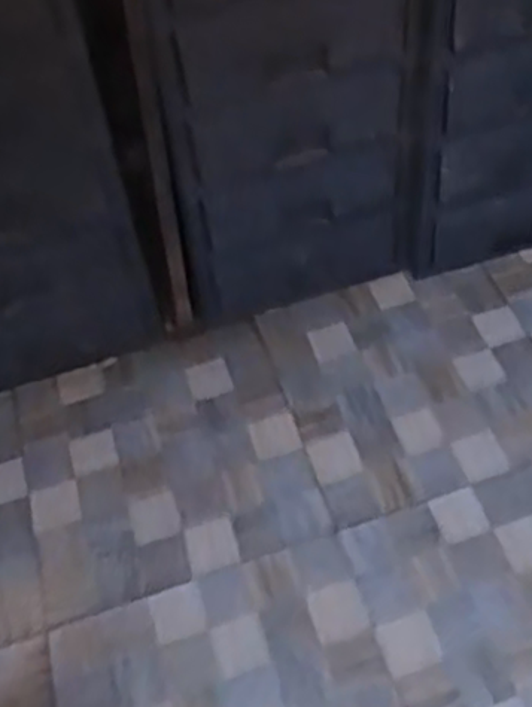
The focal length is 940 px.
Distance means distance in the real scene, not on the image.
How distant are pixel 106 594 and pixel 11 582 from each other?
13.8cm

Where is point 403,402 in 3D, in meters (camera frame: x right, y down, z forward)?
(0.203, 0.067, 1.430)

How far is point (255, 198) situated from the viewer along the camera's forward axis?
1.349 m

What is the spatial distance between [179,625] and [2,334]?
19.03 inches

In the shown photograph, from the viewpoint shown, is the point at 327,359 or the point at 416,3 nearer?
the point at 416,3

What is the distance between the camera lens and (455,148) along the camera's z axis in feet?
4.337

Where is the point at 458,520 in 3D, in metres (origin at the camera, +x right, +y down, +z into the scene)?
(0.259, 0.216, 1.330)

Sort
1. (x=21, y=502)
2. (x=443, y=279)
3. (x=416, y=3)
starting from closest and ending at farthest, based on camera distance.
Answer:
1. (x=416, y=3)
2. (x=21, y=502)
3. (x=443, y=279)

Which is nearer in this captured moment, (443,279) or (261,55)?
(261,55)

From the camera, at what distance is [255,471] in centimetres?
138.9

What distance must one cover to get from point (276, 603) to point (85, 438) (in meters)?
0.374

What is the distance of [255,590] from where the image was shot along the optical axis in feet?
4.257

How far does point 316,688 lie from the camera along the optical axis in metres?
1.231

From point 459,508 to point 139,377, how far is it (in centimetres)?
51.6

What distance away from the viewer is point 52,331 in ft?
4.746

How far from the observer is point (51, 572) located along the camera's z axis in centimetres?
134.3

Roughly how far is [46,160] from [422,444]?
66.5 centimetres

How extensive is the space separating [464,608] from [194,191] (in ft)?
2.134

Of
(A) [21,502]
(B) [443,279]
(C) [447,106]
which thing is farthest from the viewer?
(B) [443,279]

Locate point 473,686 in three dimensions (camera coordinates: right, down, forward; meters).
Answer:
(0.249, 0.389, 1.222)

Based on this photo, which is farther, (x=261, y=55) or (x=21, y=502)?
(x=21, y=502)

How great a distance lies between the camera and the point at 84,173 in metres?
1.146

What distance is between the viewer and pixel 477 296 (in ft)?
4.996
